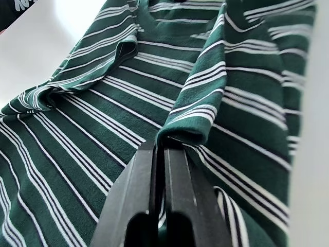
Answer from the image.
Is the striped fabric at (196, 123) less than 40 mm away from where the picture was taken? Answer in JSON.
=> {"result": false}
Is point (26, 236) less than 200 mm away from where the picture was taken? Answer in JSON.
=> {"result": true}
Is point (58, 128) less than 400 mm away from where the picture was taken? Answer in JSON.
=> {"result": true}
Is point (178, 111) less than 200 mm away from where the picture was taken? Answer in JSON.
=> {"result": true}
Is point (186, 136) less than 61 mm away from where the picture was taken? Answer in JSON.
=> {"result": false}
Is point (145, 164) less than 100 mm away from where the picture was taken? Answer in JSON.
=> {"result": true}
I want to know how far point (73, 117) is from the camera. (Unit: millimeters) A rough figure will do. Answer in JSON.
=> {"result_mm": 168}
